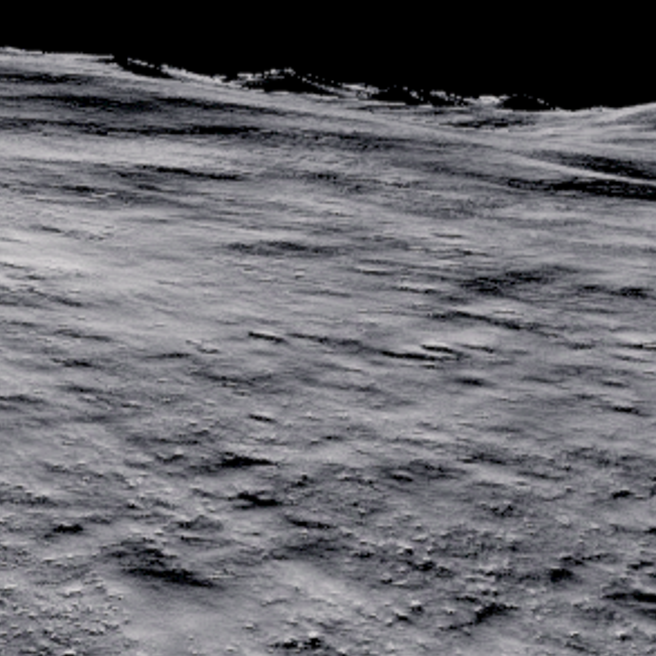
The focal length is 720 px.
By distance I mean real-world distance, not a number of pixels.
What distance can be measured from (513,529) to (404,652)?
10.1 ft

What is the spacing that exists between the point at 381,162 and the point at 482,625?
4724cm

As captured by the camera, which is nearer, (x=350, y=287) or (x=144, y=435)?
(x=144, y=435)

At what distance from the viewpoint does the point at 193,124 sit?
206 ft

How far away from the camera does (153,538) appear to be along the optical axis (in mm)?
8022

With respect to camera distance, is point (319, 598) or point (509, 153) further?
point (509, 153)

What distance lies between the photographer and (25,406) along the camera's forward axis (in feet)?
35.2

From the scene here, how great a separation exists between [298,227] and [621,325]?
13.9 meters

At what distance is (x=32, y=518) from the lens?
801 cm

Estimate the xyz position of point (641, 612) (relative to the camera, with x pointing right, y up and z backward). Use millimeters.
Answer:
(3701, -3353, -7958)

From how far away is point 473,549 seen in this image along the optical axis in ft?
28.7

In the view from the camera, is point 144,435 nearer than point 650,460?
Yes

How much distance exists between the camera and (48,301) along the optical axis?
1590 centimetres

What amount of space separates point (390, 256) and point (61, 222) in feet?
36.8

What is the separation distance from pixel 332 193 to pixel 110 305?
24.0 meters

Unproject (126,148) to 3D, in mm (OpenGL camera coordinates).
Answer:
(-12751, 11241, -48074)

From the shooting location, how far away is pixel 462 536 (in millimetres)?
8996

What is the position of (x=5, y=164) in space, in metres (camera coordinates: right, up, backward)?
(-15.61, 7.79, -36.89)

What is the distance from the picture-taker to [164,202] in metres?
31.6

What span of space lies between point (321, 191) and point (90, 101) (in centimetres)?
3904

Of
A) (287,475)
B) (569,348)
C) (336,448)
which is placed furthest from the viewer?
(569,348)

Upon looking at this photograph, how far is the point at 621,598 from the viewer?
816 centimetres

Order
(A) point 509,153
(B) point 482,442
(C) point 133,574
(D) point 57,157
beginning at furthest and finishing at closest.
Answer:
(A) point 509,153, (D) point 57,157, (B) point 482,442, (C) point 133,574
